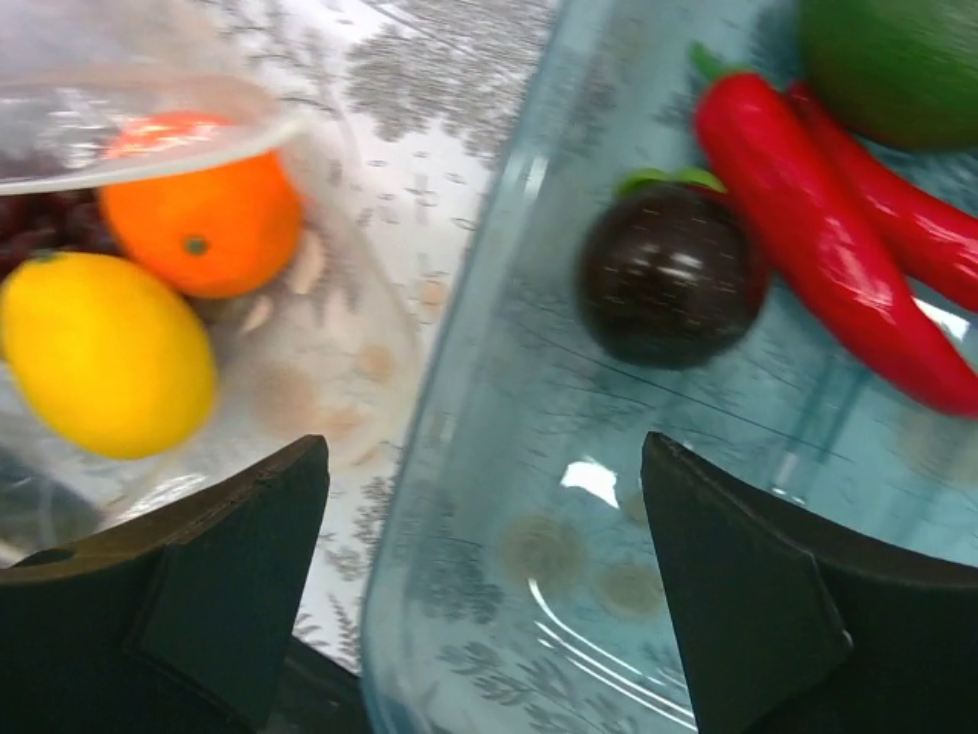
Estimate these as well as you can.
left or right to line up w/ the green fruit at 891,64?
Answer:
right
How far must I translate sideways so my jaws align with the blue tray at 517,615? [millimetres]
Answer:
14 to the right
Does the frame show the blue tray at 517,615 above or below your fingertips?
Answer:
below
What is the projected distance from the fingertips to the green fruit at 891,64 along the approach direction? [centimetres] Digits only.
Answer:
9.6
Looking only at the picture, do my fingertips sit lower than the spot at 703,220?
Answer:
yes
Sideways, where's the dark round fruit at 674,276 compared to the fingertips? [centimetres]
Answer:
5.8 to the right
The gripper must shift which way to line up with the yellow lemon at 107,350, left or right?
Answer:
left
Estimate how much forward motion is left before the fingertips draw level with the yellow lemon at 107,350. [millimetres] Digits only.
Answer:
59
